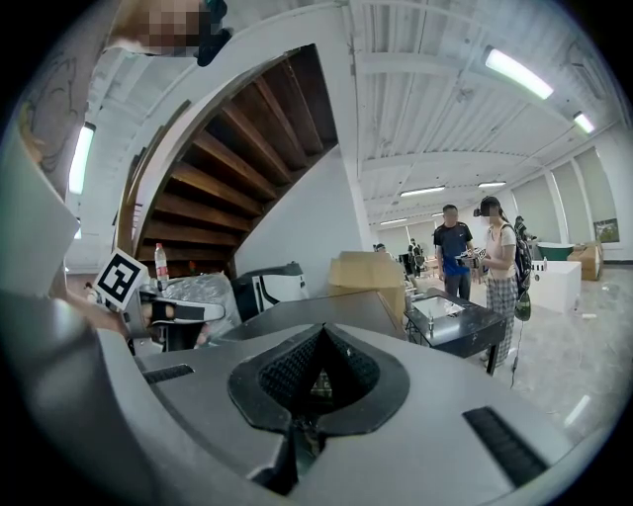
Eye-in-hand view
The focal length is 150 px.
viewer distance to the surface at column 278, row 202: 1.7 m
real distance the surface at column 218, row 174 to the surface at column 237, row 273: 1.3 m
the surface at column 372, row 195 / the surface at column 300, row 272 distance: 3.1 m
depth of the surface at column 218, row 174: 1.0 m
